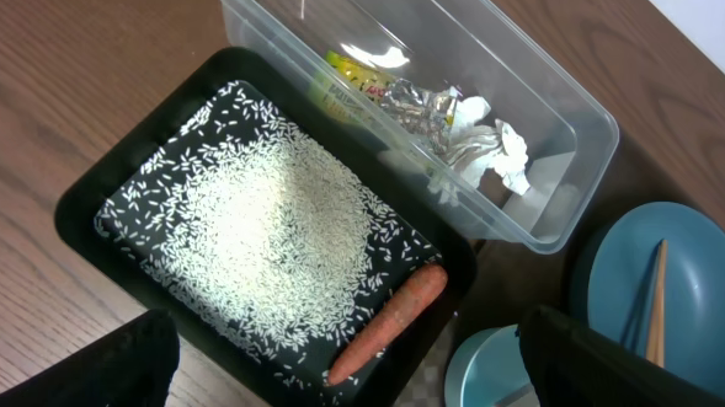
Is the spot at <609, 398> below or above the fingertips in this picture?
below
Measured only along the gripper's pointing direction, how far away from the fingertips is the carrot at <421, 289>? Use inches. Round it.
7
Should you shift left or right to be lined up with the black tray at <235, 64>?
left
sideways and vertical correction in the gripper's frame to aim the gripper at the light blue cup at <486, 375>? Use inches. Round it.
4 right, 8 down
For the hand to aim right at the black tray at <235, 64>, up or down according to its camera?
up
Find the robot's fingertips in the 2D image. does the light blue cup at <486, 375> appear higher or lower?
lower
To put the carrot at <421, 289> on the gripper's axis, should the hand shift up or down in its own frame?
down
